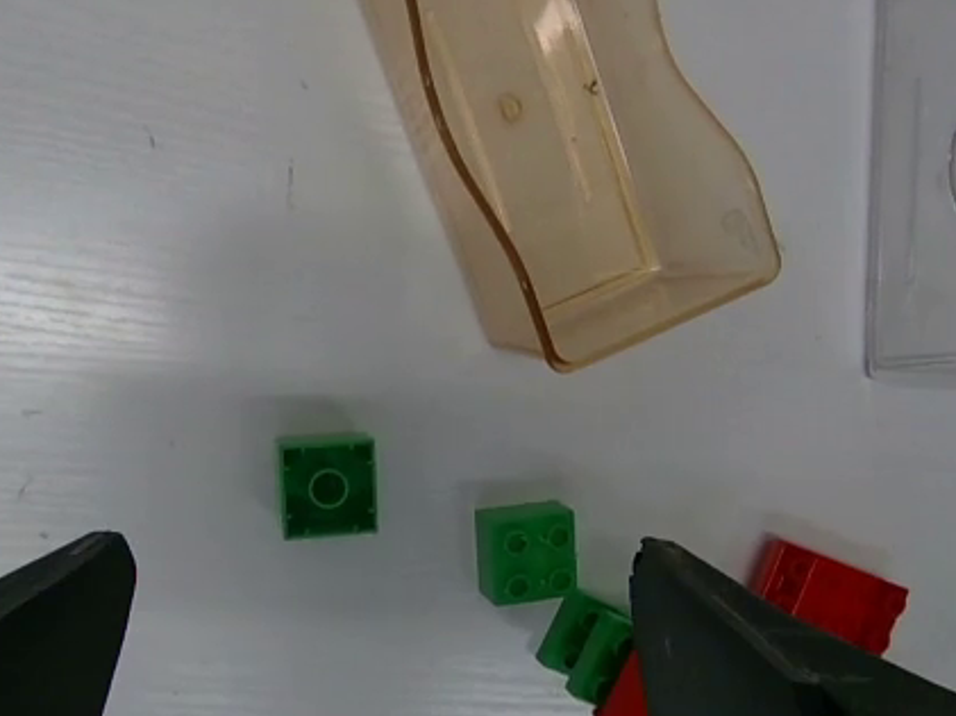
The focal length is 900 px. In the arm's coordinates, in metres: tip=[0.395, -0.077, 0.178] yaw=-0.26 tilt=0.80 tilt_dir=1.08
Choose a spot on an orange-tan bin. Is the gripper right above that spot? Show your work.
Orange-tan bin: pixel (641, 314)
Where the gripper would land: (280, 462)
Gap right in the image ≈ 0.114 m
Gap up in the image ≈ 0.048 m
Image right, in the arm's axes = (cos(yaw), sin(yaw)) = (cos(-0.26), sin(-0.26)) = (0.966, -0.257)
Image up, in the arm's axes = (-sin(yaw), cos(yaw)) = (0.257, 0.966)
Move = gap right · image right + gap up · image up = 0.114 · (0.966, -0.257) + 0.048 · (0.257, 0.966) = (0.122, 0.017) m
Goal = tip + move = (0.395, -0.077) + (0.122, 0.017) = (0.517, -0.060) m
Distance to move = √(0.122² + 0.017²) = 0.123 m
Lined up (within 0.02 m)? 0.123 ≥ 0.02, so no
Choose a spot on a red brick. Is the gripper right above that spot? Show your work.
Red brick: pixel (621, 708)
Where the gripper would land: (280, 462)
Gap right in the image ≈ 0.104 m
Gap up in the image ≈ -0.077 m
Image right, in the arm's axes = (cos(yaw), sin(yaw)) = (cos(-0.26), sin(-0.26)) = (0.966, -0.257)
Image up, in the arm's axes = (-sin(yaw), cos(yaw)) = (0.257, 0.966)
Move = gap right · image right + gap up · image up = 0.104 · (0.966, -0.257) + (-0.077) · (0.257, 0.966) = (0.081, -0.101) m
Goal = tip + move = (0.395, -0.077) + (0.081, -0.101) = (0.476, -0.178) m
Distance to move = √(0.081² + (-0.101)²) = 0.129 m
Lined up (within 0.02 m)? 0.129 ≥ 0.02, so no
